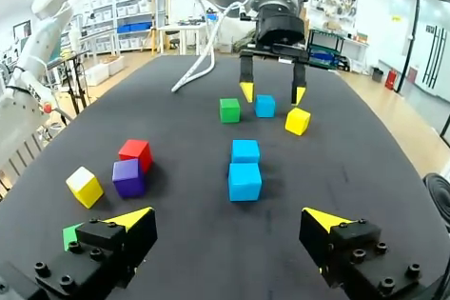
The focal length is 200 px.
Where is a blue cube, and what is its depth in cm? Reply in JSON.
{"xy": [243, 181], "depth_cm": 19.6}
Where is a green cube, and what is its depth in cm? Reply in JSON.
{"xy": [230, 105], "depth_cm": 32.3}
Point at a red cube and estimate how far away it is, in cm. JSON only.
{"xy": [135, 148], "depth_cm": 22.1}
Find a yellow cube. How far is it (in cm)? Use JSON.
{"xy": [84, 185], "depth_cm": 16.5}
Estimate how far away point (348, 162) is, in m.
0.272
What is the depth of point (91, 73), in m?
2.260
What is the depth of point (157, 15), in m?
3.498
